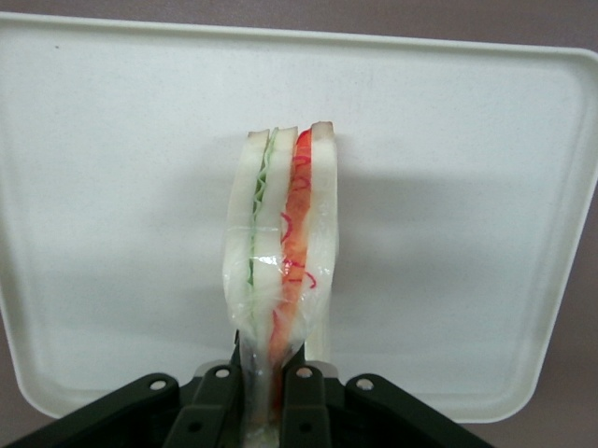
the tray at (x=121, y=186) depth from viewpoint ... 8.9 in
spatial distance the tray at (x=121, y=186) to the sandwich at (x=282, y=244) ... 5.5 in
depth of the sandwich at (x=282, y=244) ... 5.5 in
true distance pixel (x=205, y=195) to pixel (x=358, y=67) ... 4.7 in
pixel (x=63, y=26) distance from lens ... 7.8 in
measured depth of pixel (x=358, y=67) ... 8.2 in
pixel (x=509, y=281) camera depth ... 10.0 in
